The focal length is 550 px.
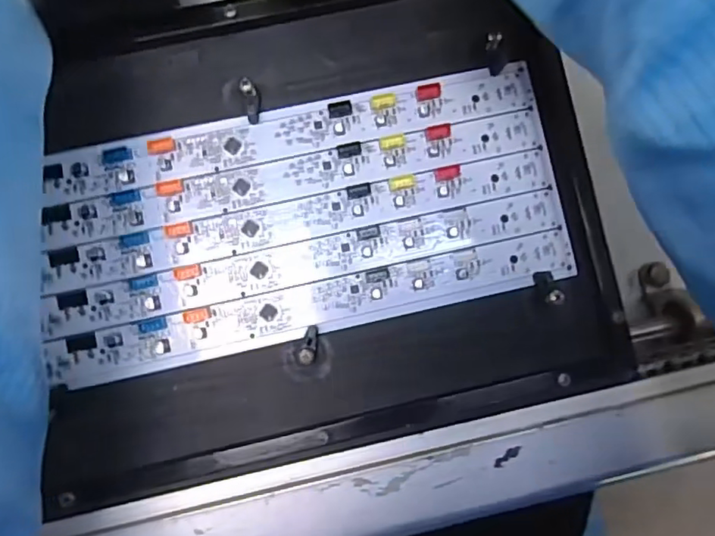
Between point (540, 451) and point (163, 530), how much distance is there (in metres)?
0.19

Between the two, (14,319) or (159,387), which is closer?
(14,319)

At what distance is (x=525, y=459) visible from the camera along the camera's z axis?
27.8cm

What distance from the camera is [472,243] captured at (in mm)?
293

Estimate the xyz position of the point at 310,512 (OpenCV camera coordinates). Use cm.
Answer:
(-2.3, 12.0, 27.0)

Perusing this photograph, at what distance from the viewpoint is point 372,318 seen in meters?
0.29

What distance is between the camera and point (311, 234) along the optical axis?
0.29 meters

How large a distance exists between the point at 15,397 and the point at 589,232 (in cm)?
26.5

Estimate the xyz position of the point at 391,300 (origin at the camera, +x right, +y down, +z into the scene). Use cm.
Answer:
(1.8, 1.7, 29.0)

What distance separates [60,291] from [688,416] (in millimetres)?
347

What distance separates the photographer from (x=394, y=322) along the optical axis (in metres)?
0.29

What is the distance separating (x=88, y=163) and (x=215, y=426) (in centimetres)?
15.0

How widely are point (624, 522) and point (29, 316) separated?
1.12 metres

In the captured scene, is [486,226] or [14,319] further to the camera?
[486,226]

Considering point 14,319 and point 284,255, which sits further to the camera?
point 284,255

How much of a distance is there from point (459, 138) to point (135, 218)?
0.17m

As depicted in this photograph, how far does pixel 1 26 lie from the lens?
178mm

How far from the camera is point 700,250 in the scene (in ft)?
0.62

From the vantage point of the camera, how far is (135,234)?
284 mm

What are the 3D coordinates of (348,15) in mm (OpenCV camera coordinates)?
(-5, -138, 302)

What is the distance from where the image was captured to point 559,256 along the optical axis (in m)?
0.29
